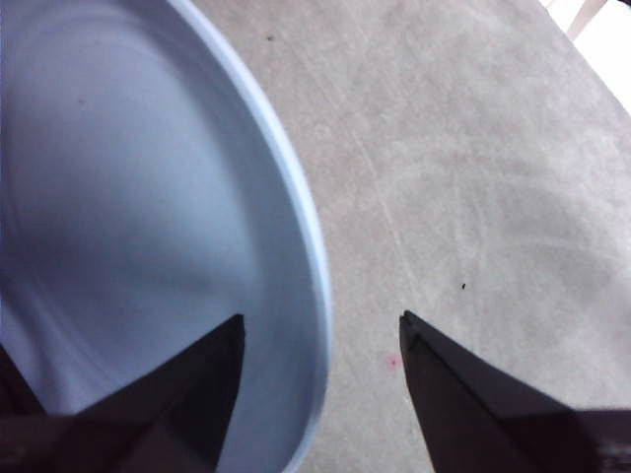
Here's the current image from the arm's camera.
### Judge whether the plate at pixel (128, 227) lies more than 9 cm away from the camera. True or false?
True

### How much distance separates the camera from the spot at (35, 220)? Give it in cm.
18.4 cm

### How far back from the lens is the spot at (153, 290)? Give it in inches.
6.8 in

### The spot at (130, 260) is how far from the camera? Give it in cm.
17.1 cm

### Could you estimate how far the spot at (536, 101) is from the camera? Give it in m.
0.460 m

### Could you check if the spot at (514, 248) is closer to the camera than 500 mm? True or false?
True

